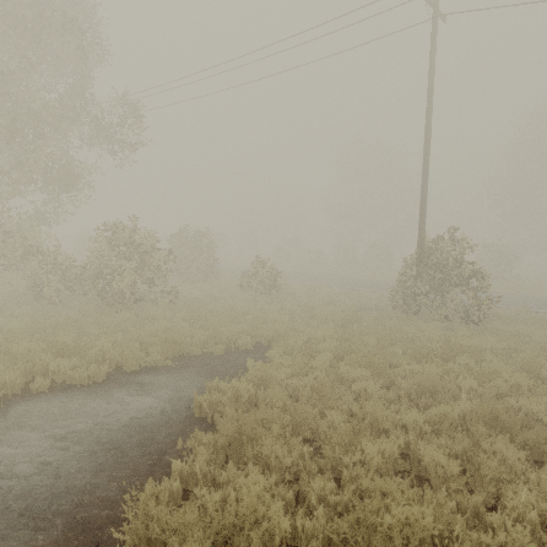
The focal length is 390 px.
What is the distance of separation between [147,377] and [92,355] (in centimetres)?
141

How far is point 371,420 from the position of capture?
20.5 feet

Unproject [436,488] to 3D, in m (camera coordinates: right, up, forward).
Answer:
(2.07, -2.75, 5.05)

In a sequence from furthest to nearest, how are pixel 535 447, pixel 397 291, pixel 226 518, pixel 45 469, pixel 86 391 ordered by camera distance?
pixel 397 291 → pixel 86 391 → pixel 535 447 → pixel 45 469 → pixel 226 518

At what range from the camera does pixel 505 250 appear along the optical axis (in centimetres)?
3255

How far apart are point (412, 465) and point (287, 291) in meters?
13.4

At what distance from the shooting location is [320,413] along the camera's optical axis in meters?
6.86

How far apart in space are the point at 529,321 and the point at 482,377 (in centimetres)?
821

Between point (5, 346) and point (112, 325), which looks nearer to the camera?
point (5, 346)

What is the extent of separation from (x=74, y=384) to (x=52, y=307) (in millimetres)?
6092

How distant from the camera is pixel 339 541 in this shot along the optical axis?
13.3 feet

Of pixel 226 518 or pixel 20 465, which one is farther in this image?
pixel 20 465

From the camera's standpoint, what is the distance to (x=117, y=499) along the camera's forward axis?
4.80 meters

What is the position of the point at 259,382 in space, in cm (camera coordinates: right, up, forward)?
(-28, -213, 773)

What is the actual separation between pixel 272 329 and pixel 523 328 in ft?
27.4

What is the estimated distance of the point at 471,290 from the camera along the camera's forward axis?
1415 centimetres

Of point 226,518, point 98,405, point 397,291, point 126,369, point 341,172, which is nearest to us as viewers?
point 226,518

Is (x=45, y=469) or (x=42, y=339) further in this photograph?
(x=42, y=339)

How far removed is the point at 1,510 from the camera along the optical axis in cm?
456
